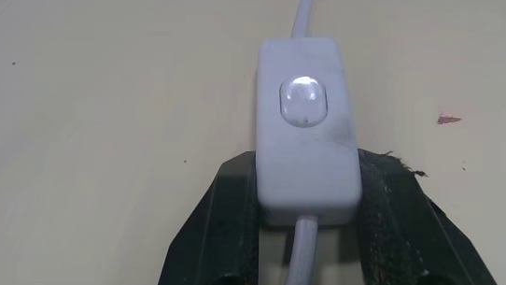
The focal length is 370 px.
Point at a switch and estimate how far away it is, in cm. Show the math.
Position in the image: (306, 122)
Endpoints: (280, 103), (326, 100)
Apparent span = √((326 - 280)² + (103 - 100)²) = 46 px
Physical span ≈ 1.1 cm
Distance = focal length × physical span / apparent span = 370 × 1.1 / 46 = 8.8 cm
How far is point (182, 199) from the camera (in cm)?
10.2
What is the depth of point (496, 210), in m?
0.093
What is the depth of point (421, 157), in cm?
10.2
